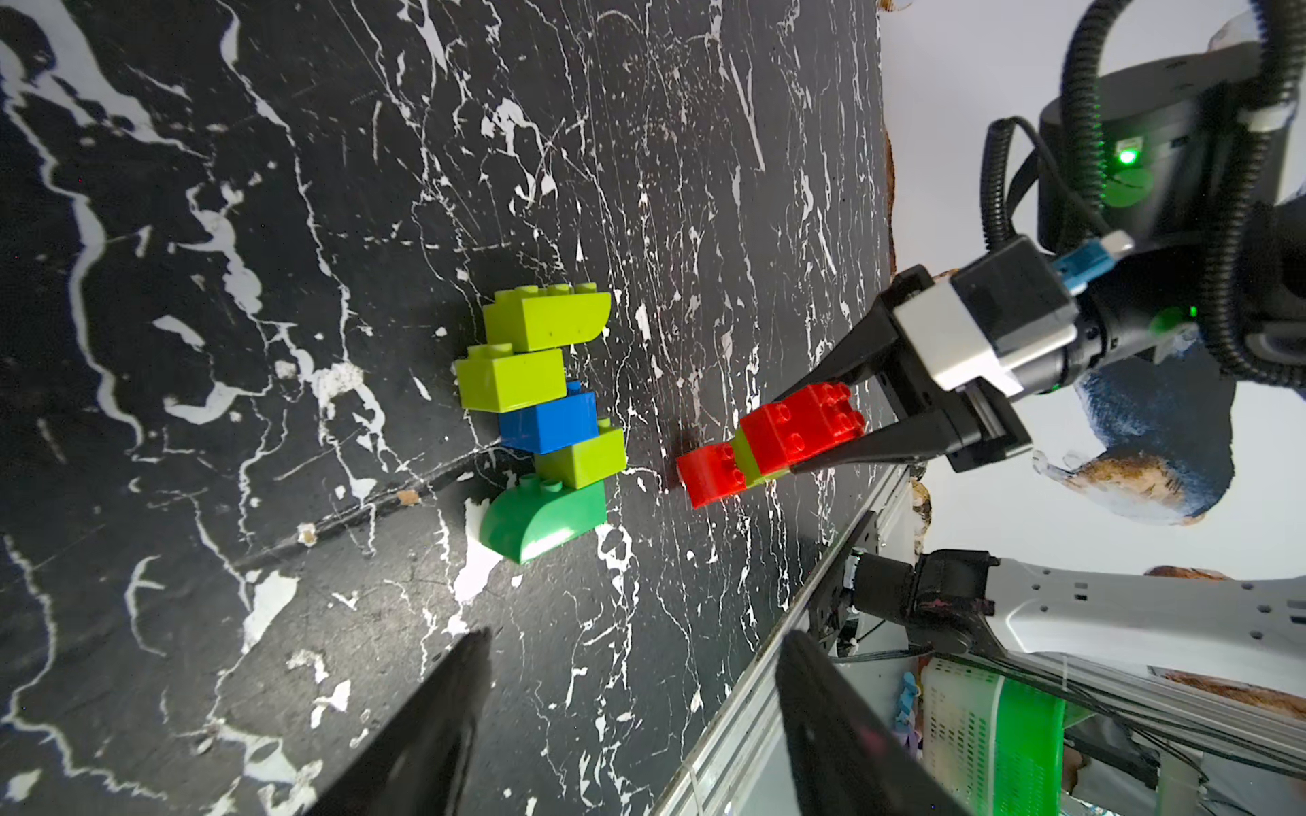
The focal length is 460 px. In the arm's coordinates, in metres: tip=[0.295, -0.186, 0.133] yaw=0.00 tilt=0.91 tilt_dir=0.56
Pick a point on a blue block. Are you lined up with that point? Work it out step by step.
Blue block: pixel (537, 429)
Going straight down, the gripper lands at: (410, 532)
Offset right in the picture: about 0.037 m
Offset up in the picture: about 0.036 m
Picture right, in the arm's axes = (cos(yaw), sin(yaw)) = (cos(0.00), sin(0.00)) = (1.000, 0.000)
Picture up, in the arm's axes = (-sin(yaw), cos(yaw)) = (0.000, 1.000)
Move = offset right * picture right + offset up * picture up = 0.037 * (1.000, 0.000) + 0.036 * (0.000, 1.000) = (0.037, 0.036) m
New position = tip + move = (0.295, -0.186) + (0.037, 0.036) = (0.332, -0.150) m
Length of the move = sqrt(0.037^2 + 0.036^2) = 0.052 m
Lined up (within 0.02 m)? 0.052 >= 0.02, so no
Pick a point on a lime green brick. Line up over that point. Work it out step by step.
Lime green brick: pixel (505, 381)
Going straight down, the gripper lands at: (410, 532)
Offset right in the picture: about 0.022 m
Offset up in the picture: about 0.054 m
Picture right, in the arm's axes = (cos(yaw), sin(yaw)) = (cos(0.00), sin(0.00)) = (1.000, 0.000)
Picture up, in the arm's axes = (-sin(yaw), cos(yaw)) = (0.000, 1.000)
Move = offset right * picture right + offset up * picture up = 0.022 * (1.000, 0.000) + 0.054 * (0.000, 1.000) = (0.022, 0.054) m
New position = tip + move = (0.295, -0.186) + (0.022, 0.054) = (0.317, -0.132) m
Length of the move = sqrt(0.022^2 + 0.054^2) = 0.058 m
Already lined up (within 0.02 m)? 0.058 >= 0.02, so no
